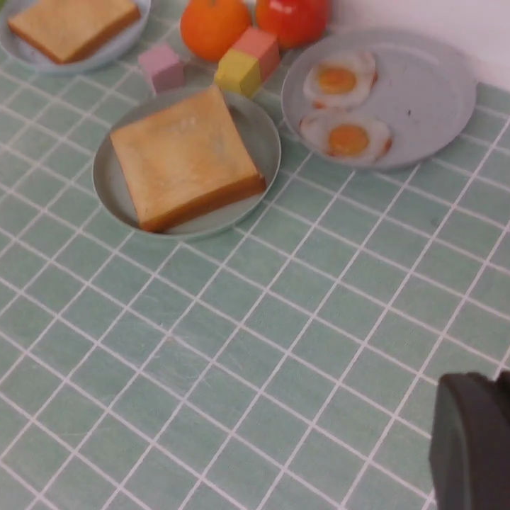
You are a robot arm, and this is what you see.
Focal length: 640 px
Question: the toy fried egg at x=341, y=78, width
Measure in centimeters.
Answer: 7.5 centimeters

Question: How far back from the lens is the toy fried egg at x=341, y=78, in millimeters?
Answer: 669 millimeters

